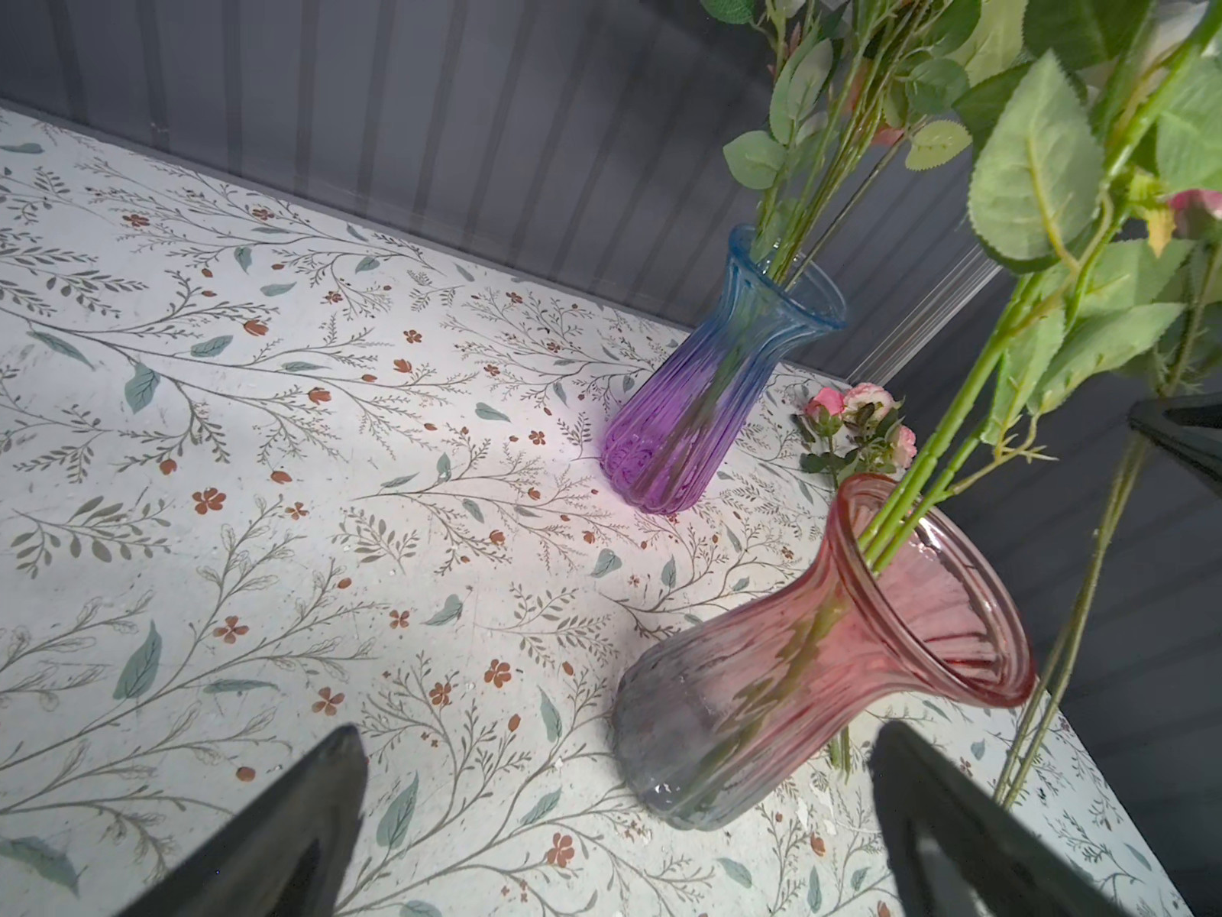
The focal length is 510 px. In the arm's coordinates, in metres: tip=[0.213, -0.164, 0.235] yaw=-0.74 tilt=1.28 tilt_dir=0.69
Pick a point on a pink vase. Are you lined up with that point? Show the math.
Pink vase: at (732, 701)
Where the gripper would land if lowered vertically: (399, 912)
Gap right in the picture ~ 0.122 m
Gap up in the picture ~ 0.071 m
Picture right, in the arm's axes = (cos(yaw), sin(yaw)) = (cos(-0.74), sin(-0.74)) = (0.738, -0.674)
Picture up, in the arm's axes = (-sin(yaw), cos(yaw)) = (0.674, 0.738)
Move = gap right * picture right + gap up * picture up = 0.122 * (0.738, -0.674) + 0.071 * (0.674, 0.738) = (0.138, -0.030) m
Target = tip + move = (0.213, -0.164) + (0.138, -0.030) = (0.351, -0.194) m
Distance to move = sqrt(0.138**2 + (-0.030)**2) = 0.141 m
Lined up (within 0.02 m)? 0.141 >= 0.02, so no
